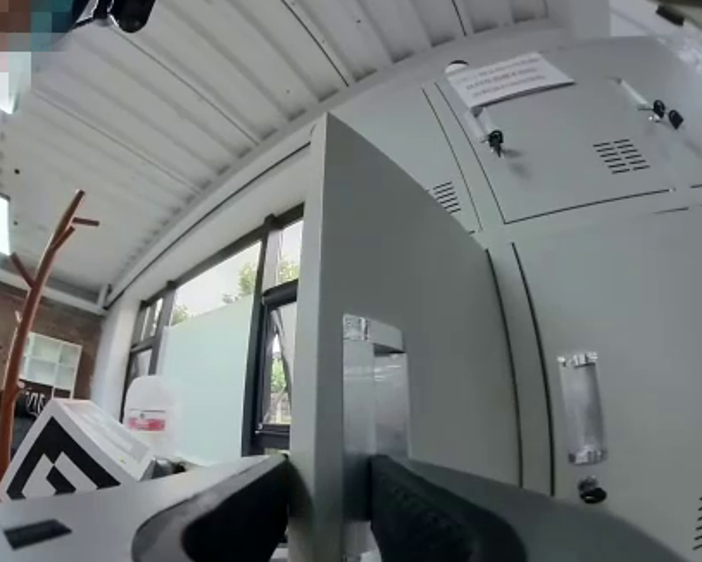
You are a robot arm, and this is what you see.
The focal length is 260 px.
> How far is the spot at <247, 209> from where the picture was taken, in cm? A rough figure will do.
187 cm
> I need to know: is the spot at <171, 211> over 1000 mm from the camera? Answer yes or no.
yes
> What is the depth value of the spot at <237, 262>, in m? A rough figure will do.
2.09 m
